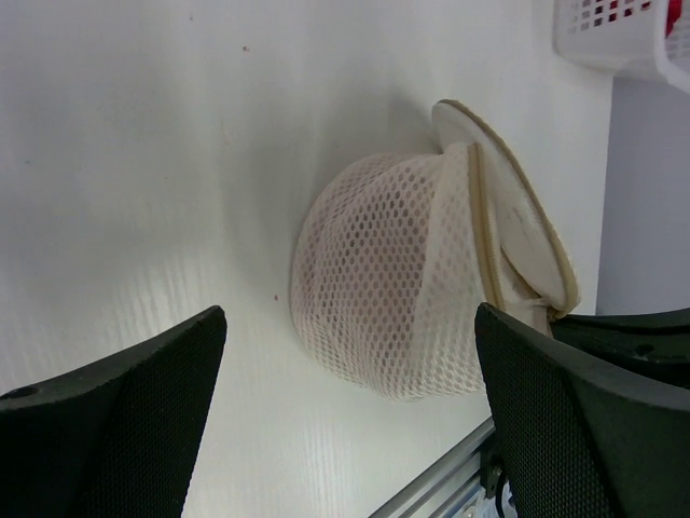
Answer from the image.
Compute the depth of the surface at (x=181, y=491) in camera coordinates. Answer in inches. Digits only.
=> 4.4
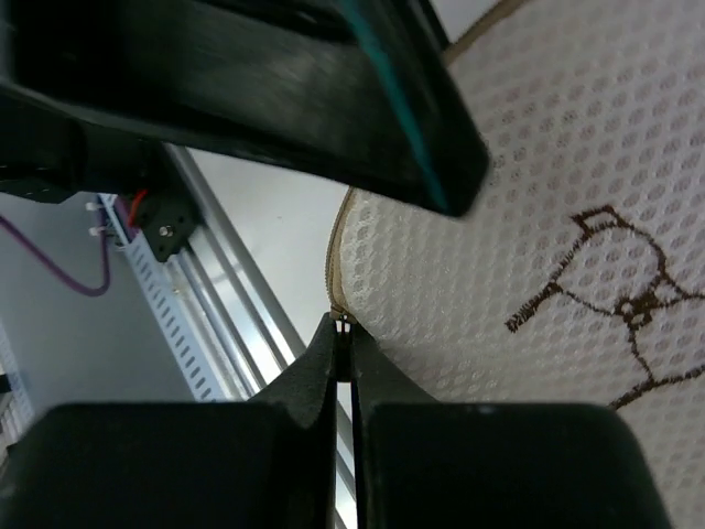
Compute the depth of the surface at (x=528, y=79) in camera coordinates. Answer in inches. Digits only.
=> 3.8
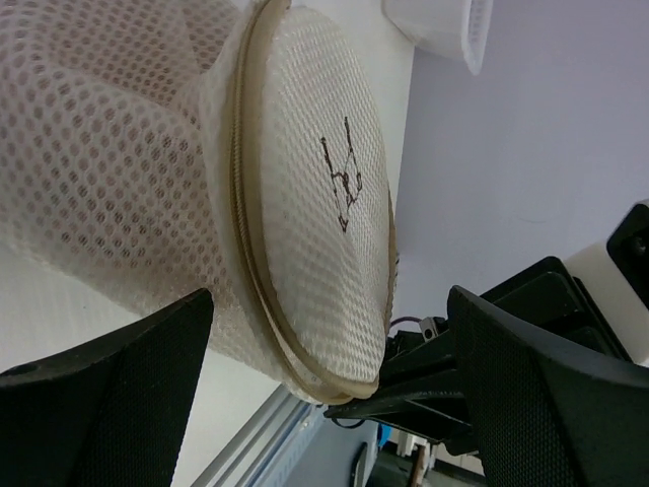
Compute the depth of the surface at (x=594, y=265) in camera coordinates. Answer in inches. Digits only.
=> 7.4
